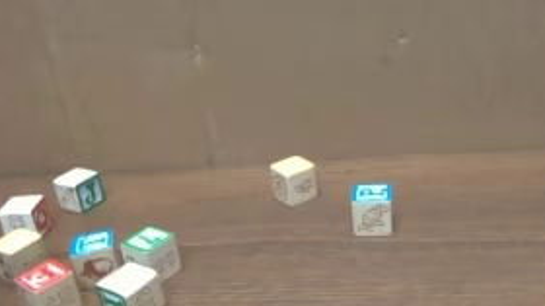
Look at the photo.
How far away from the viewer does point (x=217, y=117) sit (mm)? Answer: 633 millimeters
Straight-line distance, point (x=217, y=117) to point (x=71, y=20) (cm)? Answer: 17 centimeters
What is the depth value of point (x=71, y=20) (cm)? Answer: 62 centimeters
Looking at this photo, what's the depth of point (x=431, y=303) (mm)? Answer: 396 millimeters
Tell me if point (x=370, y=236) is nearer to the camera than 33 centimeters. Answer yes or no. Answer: no
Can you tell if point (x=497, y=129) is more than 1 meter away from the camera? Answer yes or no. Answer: no
